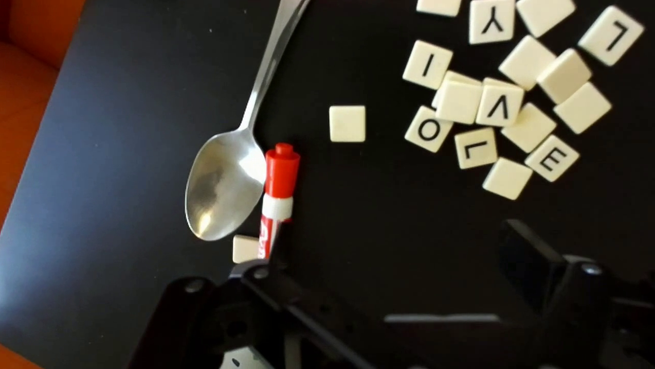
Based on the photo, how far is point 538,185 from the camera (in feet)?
0.650

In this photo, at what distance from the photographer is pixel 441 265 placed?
0.222 m

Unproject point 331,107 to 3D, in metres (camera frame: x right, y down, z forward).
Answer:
(0.002, -0.040, 0.197)

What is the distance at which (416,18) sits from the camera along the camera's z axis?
7.02 inches

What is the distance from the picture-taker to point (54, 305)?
0.909 ft

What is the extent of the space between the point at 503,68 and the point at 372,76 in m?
0.062

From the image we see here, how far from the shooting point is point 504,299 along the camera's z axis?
22.5cm

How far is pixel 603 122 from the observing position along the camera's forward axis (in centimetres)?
18.3

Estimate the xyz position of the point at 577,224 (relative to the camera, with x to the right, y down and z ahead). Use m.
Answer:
(0.135, 0.021, 0.203)

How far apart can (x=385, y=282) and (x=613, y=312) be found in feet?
0.467

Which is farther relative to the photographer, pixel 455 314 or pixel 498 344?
pixel 455 314

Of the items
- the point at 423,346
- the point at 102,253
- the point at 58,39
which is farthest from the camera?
the point at 58,39

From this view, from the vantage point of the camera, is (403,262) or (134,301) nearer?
(403,262)

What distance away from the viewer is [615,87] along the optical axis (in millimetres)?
178

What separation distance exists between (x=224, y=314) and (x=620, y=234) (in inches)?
8.22

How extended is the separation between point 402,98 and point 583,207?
11.3cm

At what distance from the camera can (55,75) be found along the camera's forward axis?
64.4cm
